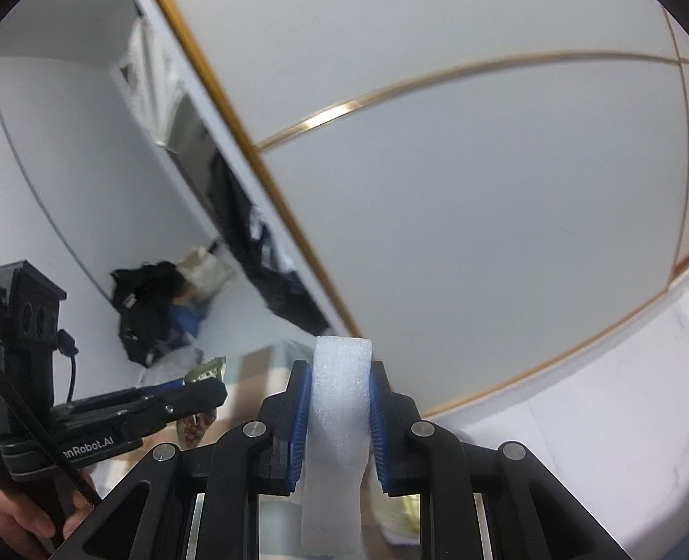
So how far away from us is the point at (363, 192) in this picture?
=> About 0.304 m from the camera.
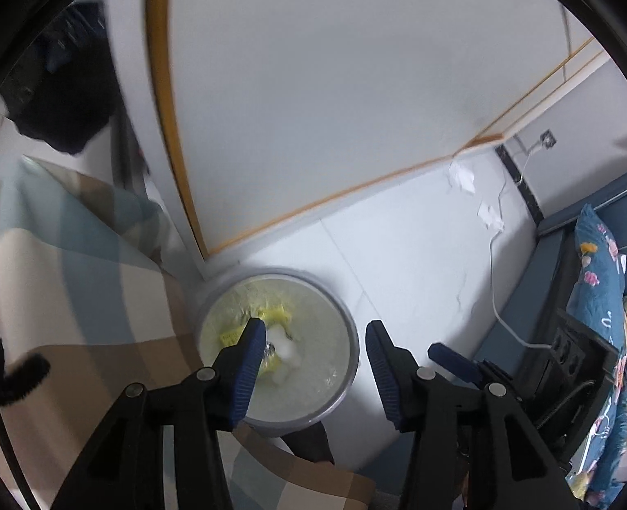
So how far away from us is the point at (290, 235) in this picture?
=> About 0.573 m from the camera.
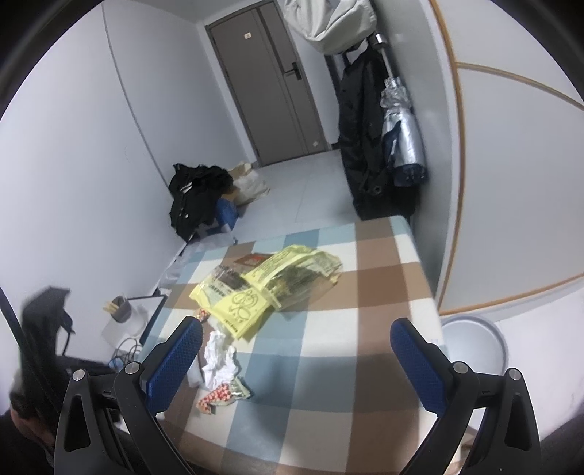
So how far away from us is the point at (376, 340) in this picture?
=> About 0.215 m from the camera.
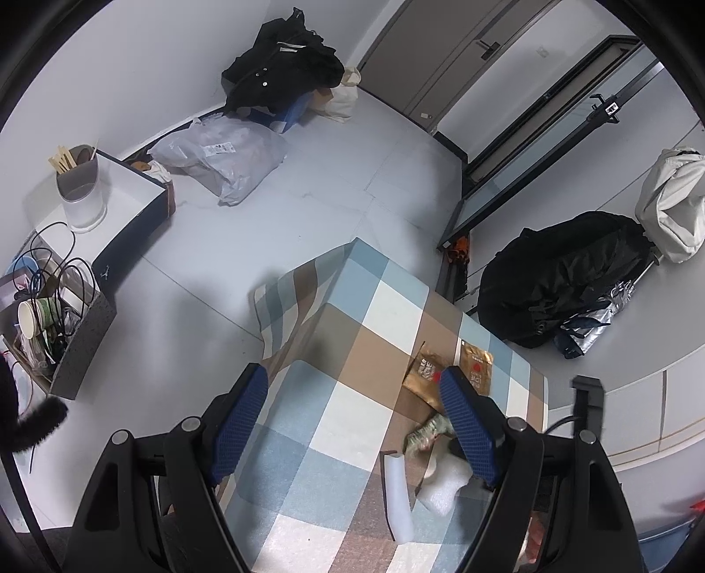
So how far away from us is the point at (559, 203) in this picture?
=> About 0.667 m from the camera.
